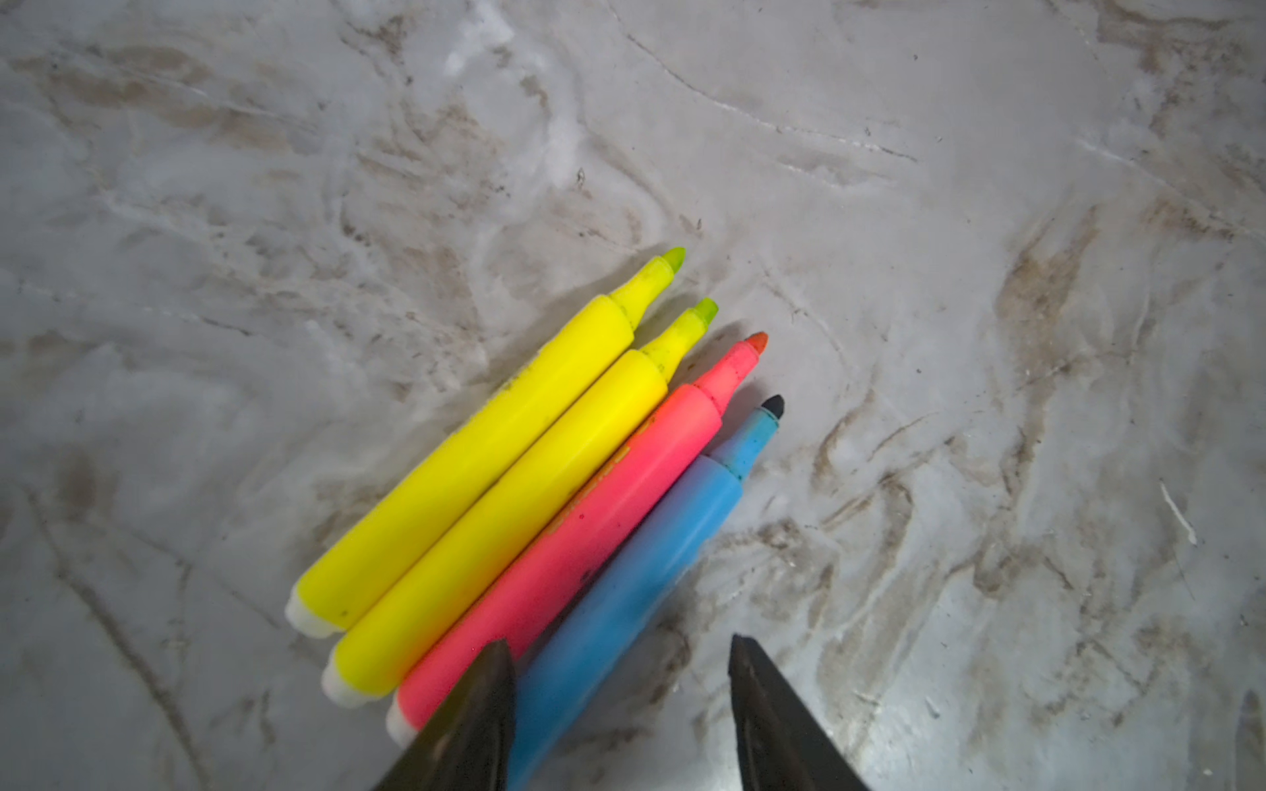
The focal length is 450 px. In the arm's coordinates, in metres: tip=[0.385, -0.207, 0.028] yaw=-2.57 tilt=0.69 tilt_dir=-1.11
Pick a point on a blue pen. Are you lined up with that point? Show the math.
Blue pen: at (657, 541)
Spot straight below the gripper: (619, 663)
Gap right in the picture ≈ 0.009 m
Gap up in the picture ≈ 0.024 m
Picture right, in the arm's axes = (cos(yaw), sin(yaw)) = (cos(-2.57), sin(-2.57)) = (-0.841, -0.541)
Picture up, in the arm's axes = (-sin(yaw), cos(yaw)) = (0.541, -0.841)
Move = gap right × picture right + gap up × picture up = 0.009 × (-0.841, -0.541) + 0.024 × (0.541, -0.841) = (0.005, -0.025) m
Target = tip + move = (0.385, -0.207) + (0.005, -0.025) = (0.390, -0.232) m
Distance to move = √(0.005² + (-0.025)²) = 0.025 m
Lined up (within 0.02 m)? 0.025 ≥ 0.02, so no
